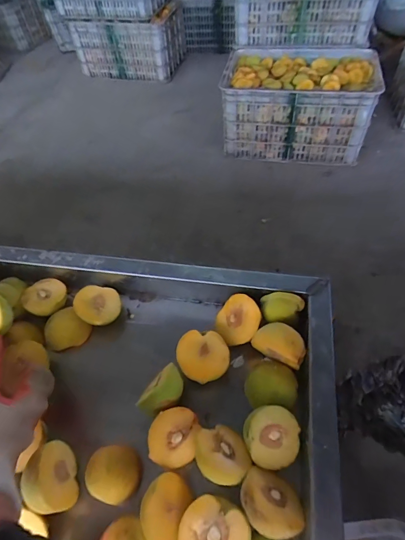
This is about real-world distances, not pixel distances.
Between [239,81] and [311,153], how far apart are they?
1.207ft

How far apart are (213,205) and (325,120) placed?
467 mm

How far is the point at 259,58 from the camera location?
4.374ft

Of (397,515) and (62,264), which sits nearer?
(62,264)

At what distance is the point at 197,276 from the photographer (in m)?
0.449

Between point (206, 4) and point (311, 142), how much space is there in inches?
58.43

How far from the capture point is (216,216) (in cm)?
123.8

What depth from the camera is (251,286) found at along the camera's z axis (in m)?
0.437

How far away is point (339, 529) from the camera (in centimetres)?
28.5

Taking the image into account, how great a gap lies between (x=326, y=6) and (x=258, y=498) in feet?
4.609

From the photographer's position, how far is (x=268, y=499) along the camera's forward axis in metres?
0.302

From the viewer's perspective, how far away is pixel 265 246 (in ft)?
3.641

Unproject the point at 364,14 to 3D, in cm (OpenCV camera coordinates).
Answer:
(54.1, -85.2, 114.1)

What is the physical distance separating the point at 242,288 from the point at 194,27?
2298 mm

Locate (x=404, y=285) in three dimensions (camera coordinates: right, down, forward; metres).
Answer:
(0.568, 0.044, 0.955)

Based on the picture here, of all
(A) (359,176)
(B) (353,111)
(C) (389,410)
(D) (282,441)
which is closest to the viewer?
(D) (282,441)

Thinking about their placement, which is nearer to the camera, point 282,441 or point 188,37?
point 282,441

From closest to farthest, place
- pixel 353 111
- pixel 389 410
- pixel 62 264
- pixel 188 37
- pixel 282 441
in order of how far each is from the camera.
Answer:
pixel 282 441
pixel 389 410
pixel 62 264
pixel 353 111
pixel 188 37

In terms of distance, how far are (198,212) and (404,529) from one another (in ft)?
3.331

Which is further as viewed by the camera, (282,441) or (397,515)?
(397,515)

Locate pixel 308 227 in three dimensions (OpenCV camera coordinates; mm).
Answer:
(347, -140, 1117)

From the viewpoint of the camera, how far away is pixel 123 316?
1.584ft

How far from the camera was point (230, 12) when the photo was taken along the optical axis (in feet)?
6.437
